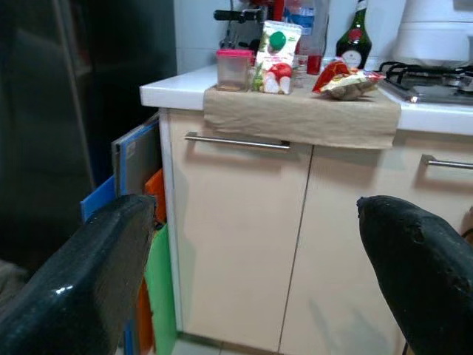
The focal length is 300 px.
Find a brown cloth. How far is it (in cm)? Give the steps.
Location: (304, 115)
Endpoints: (204, 118), (399, 118)
Apparent span = 399 − 204 = 195 px
Real span ≈ 33.8 cm
Distance = focal length × real span ÷ apparent span = 300 × 33.8 ÷ 195 = 52.0 cm
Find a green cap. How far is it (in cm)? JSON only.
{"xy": [277, 40], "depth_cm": 51.2}
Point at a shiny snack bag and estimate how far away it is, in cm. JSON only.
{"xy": [343, 80], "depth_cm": 48.0}
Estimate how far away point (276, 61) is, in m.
0.53
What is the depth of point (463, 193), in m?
0.53
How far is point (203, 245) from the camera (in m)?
0.73
